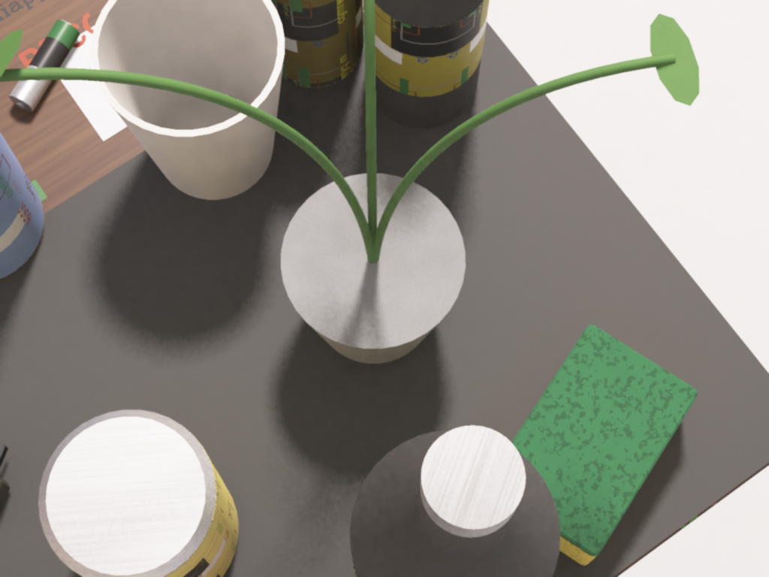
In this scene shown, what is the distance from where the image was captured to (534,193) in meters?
0.778

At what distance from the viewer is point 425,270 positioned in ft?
2.247

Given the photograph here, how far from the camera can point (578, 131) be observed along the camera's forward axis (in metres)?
1.543

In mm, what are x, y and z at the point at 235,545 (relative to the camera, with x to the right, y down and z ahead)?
(-71, 123, 715)

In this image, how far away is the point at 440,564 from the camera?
49.1 cm

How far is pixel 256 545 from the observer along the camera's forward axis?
0.724 metres

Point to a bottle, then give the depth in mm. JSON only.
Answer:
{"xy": [454, 511], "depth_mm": 427}

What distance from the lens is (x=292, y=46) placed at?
0.748 metres

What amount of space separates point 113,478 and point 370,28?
8.60 inches

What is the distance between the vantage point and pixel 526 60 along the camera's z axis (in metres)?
1.567

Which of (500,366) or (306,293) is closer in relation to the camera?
(306,293)

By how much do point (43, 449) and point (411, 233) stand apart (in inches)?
8.42

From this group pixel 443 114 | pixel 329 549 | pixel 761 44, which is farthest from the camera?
pixel 761 44

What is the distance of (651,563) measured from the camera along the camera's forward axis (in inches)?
55.59

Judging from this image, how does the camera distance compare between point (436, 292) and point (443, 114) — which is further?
point (443, 114)

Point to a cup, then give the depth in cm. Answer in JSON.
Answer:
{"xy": [204, 58], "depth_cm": 75.9}

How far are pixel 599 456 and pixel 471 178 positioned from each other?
0.169m

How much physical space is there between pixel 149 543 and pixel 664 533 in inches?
10.16

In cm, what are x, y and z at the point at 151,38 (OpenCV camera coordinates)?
(-11.3, -12.1, 72.6)
